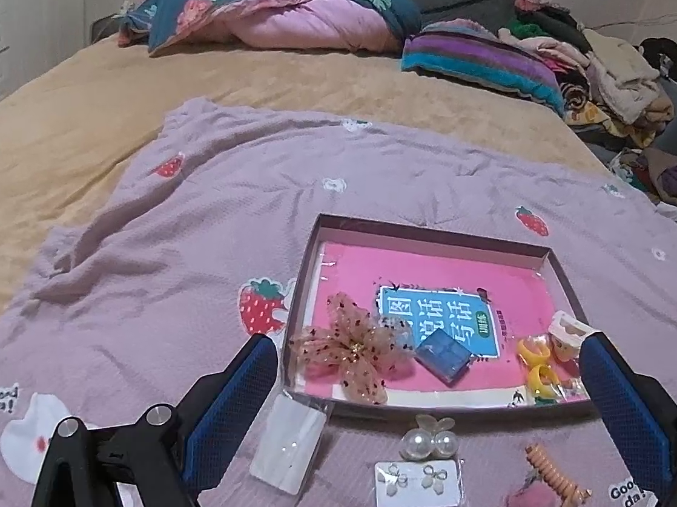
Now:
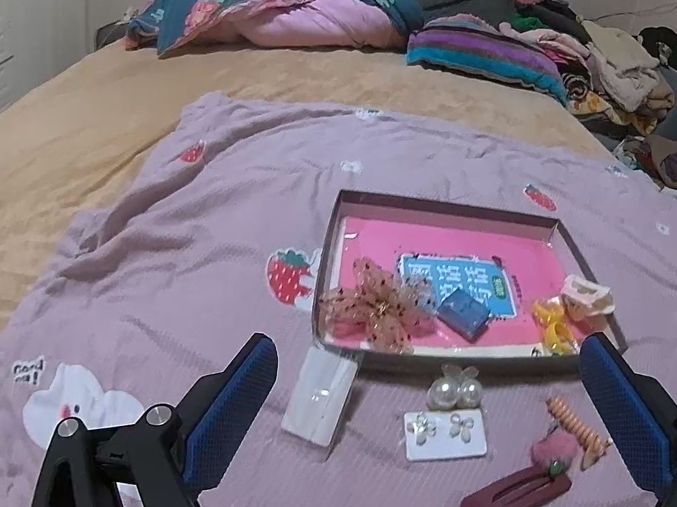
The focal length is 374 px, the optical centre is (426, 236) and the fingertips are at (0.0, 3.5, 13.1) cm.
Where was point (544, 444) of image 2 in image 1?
[519, 498]
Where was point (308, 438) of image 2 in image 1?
[276, 485]
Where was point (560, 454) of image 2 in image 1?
out of view
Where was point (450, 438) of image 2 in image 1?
[422, 490]
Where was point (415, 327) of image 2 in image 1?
[390, 370]
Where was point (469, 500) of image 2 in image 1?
out of view
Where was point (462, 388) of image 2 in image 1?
[436, 439]
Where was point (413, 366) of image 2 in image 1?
[386, 414]
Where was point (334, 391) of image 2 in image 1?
[302, 441]
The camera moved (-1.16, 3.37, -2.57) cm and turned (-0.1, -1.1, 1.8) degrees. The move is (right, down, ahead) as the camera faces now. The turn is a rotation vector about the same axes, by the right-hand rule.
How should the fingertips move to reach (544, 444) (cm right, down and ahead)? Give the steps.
Match in image 1: (519, 498)
Lens distortion: too large to triangulate
Depth: about 25.6 cm
Right of the camera: about 9.5 cm
Down from the camera: about 16.7 cm
Offset = (right, down, depth) - fingertips = (9.5, 16.7, 25.6) - (0.0, 3.5, 13.1) = (9.5, 13.2, 12.5) cm
Between the fingers? no
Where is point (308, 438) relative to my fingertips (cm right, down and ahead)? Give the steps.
Match in image 1: (276, 485)
Lens distortion: too large to triangulate
Depth: about 23.8 cm
Right of the camera: about -8.7 cm
Down from the camera: about 14.9 cm
Offset = (right, down, depth) - fingertips = (-8.7, 14.9, 23.8) - (0.0, 3.5, 13.1) = (-8.7, 11.4, 10.7) cm
Between the fingers? no
